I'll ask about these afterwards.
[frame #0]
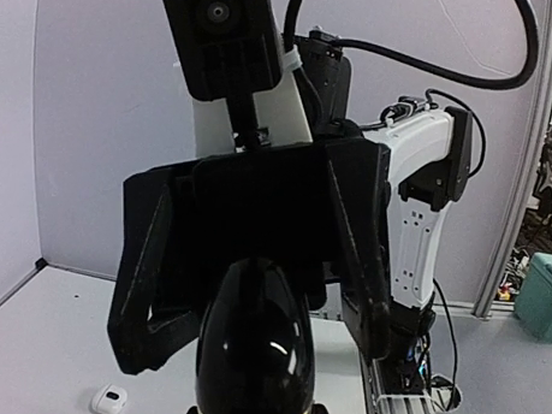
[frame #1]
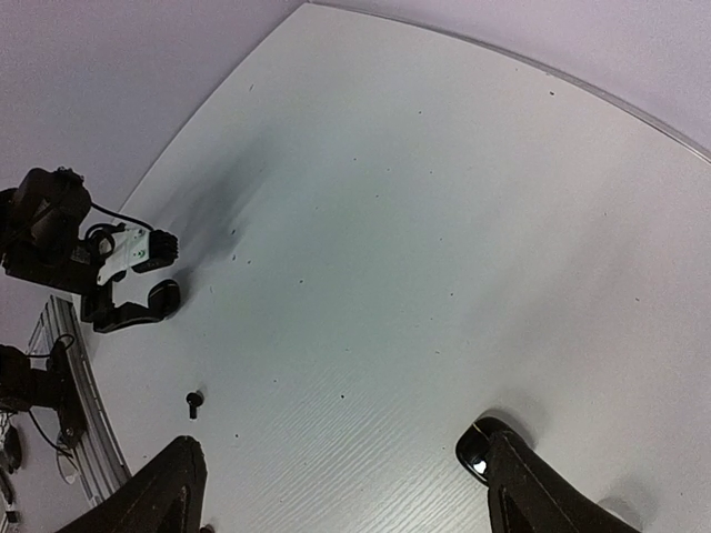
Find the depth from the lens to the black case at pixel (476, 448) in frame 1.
10 in.
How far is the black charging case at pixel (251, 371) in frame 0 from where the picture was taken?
3 in.
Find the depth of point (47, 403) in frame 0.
Depth: 19 in.
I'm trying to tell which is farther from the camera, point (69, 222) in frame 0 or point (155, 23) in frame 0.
I think point (69, 222) in frame 0.
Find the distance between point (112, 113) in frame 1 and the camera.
Close to 20 in.
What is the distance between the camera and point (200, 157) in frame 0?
7 in or so.
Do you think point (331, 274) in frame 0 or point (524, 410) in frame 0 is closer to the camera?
Point (331, 274) in frame 0 is closer.
